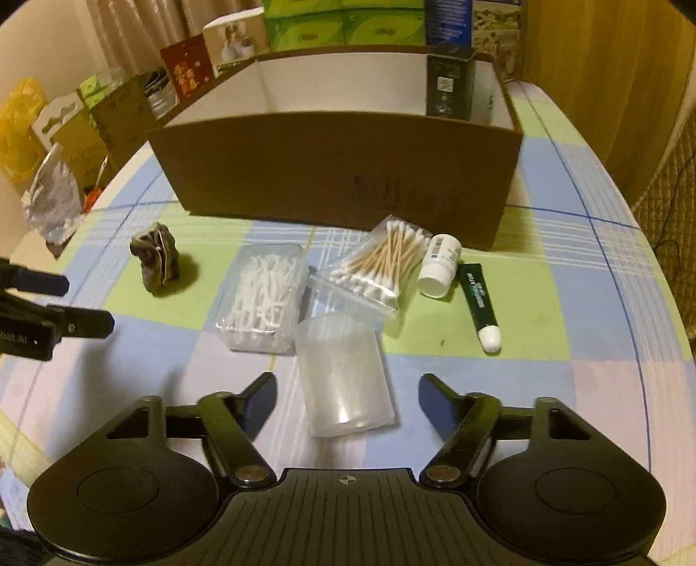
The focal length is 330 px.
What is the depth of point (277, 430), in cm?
19.5
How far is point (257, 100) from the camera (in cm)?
40.7
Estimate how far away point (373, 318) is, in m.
0.233
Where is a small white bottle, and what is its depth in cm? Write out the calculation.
Pixel: (440, 260)
Opposite edges: (422, 261), (456, 270)
Apparent size = √((456 − 422)² + (270 − 261)²) = 35 px
Actual size ≈ 2.6 cm
Depth = focal length × actual size ÷ apparent size = 330 × 2.6 ÷ 35 = 24.5 cm
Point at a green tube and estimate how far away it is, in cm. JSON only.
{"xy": [470, 274], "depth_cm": 24.3}
